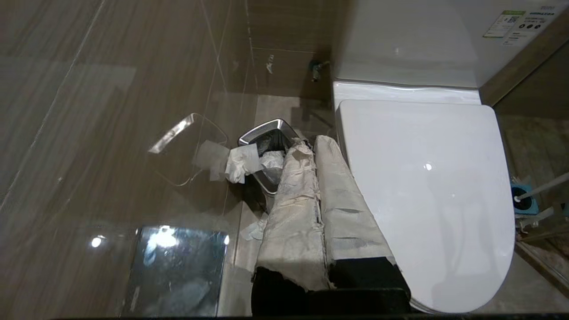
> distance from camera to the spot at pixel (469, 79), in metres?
Relative to the camera, the spot at pixel (469, 79) sits at a depth of 0.751 metres.
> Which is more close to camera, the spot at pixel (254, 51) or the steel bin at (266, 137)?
Between the spot at pixel (254, 51) and the steel bin at (266, 137), the one that comes first in depth is the steel bin at (266, 137).
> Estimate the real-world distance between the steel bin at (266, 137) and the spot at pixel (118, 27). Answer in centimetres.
Measured point to point, the steel bin at (266, 137) and the spot at pixel (118, 27) are 66.5 centimetres apart.
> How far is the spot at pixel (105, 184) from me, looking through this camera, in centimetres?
The camera is separated from the spot at pixel (105, 184) by 27.0 centimetres.
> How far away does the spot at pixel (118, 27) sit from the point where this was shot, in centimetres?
Relative to the camera, the spot at pixel (118, 27) sits at a depth of 27.8 centimetres.
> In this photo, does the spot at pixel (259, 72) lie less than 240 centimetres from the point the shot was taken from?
Yes
